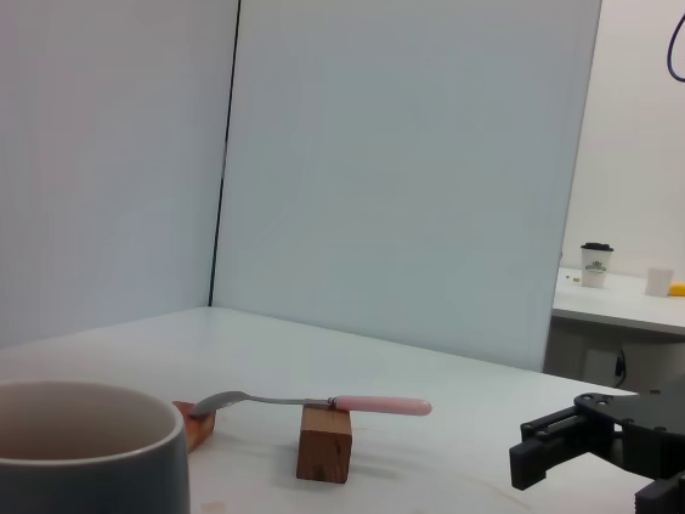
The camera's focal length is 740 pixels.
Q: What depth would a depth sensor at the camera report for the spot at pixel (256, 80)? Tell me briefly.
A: Somewhere near 887 mm.
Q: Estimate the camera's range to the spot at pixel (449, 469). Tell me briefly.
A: Looks like 464 mm.
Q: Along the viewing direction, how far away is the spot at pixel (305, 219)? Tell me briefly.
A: It's 874 mm away.
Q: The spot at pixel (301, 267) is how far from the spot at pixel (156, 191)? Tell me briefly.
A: Estimated: 196 mm.
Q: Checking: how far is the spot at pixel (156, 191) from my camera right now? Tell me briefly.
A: 781 mm.
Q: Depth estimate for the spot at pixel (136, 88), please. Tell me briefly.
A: That's 728 mm.
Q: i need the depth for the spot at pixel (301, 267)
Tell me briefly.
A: 878 mm or so.
